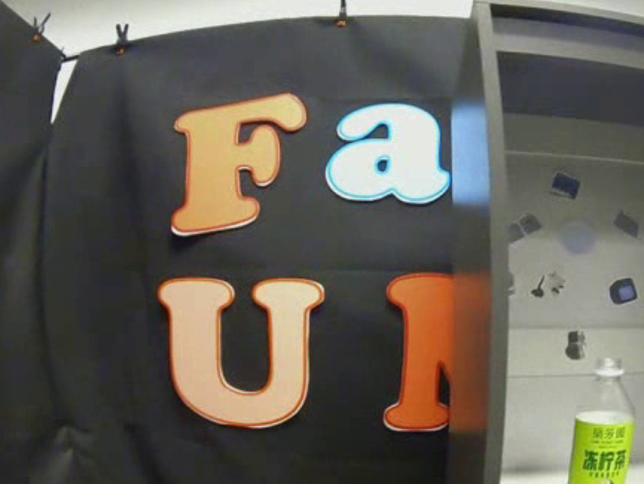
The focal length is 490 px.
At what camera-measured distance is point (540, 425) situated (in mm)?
603

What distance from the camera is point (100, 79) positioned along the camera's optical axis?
103.9cm

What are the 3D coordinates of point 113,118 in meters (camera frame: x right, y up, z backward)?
(-0.499, 0.345, -1.031)

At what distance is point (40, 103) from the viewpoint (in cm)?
94.0

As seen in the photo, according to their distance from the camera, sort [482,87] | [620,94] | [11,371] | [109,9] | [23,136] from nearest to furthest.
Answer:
[482,87] < [620,94] < [11,371] < [23,136] < [109,9]

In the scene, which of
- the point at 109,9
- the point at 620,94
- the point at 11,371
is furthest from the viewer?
the point at 109,9

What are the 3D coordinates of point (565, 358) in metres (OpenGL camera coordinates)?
(0.359, -0.188, -0.616)

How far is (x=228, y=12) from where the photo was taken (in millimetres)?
1177

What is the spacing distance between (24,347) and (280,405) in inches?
21.17

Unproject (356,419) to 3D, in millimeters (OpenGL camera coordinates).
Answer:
(57, -362, -803)

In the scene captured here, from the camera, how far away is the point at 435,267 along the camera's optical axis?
0.83m

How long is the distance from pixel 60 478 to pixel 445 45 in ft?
4.34

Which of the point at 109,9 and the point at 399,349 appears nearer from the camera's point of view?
the point at 399,349

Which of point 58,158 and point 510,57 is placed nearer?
point 510,57

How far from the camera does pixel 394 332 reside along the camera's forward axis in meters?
0.82

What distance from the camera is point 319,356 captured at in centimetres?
84.1

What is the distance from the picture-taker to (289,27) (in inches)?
40.41

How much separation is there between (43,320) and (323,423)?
0.63 m

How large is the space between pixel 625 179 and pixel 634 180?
1.7cm

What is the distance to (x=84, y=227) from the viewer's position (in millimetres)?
958

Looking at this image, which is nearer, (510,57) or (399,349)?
(510,57)

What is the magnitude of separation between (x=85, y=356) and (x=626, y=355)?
1017 mm

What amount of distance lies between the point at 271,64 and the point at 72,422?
97.0cm
